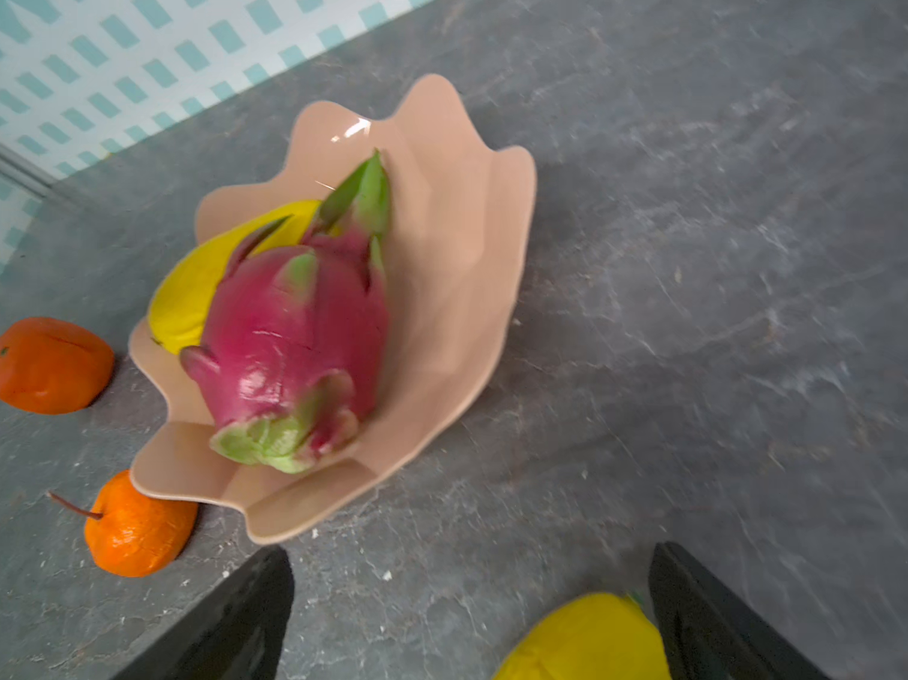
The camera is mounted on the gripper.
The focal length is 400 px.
What lateral offset do the fingertips have to make up to be aligned with the larger orange near (48, 364)?
[1] 33.5 centimetres left
[2] 33.5 centimetres right
=> [1]
Going 50 centimetres along the direction the fingers point: short of the larger orange near (48, 364) still?
[1] No
[2] Yes
=> [1]
